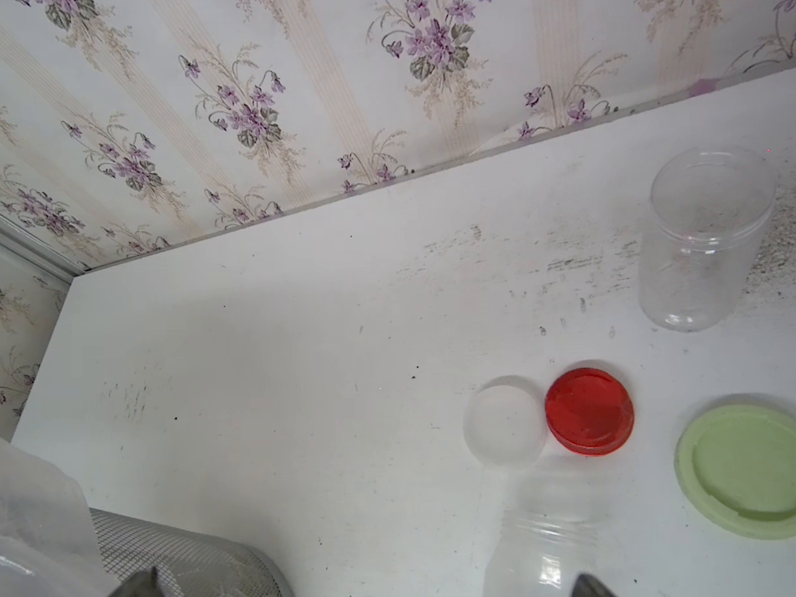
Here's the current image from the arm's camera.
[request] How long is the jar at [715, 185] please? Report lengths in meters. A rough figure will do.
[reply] around 0.13m
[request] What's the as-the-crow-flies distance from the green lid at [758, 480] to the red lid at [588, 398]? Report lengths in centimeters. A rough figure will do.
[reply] Just about 11cm.
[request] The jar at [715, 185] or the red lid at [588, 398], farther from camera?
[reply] The red lid is the farther one.
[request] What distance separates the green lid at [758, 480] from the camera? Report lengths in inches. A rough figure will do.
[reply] 11in or so.
